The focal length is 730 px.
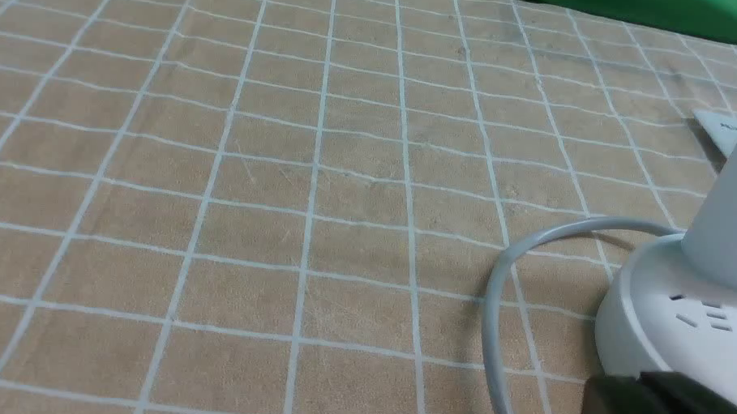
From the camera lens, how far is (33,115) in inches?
14.54

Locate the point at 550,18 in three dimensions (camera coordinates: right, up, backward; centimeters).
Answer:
(14.7, 15.3, -60.6)

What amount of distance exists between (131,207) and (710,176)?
333mm

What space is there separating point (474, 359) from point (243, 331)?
0.303 ft

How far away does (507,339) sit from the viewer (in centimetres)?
30.3

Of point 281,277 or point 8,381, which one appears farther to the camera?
point 281,277

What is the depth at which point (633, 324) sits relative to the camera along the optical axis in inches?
11.17

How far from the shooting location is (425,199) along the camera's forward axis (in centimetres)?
37.3

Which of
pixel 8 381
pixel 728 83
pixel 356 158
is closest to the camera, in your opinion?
pixel 8 381

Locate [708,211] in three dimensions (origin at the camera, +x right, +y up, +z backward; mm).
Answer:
(140, -2, -306)

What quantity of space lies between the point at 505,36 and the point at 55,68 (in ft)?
1.05

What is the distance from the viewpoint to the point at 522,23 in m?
0.59

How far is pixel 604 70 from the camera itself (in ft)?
1.78

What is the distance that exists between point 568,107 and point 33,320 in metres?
0.35

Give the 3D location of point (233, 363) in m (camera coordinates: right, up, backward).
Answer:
(-0.050, -0.058, -0.267)

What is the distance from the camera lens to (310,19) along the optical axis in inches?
20.55

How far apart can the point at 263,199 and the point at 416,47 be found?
0.22m

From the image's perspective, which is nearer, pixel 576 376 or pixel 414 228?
pixel 576 376

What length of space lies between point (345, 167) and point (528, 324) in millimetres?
128

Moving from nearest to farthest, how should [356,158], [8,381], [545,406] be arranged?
1. [8,381]
2. [545,406]
3. [356,158]

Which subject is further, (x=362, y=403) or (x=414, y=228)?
(x=414, y=228)

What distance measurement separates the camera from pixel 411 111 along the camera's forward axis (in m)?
0.44

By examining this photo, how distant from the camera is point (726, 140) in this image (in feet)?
1.57
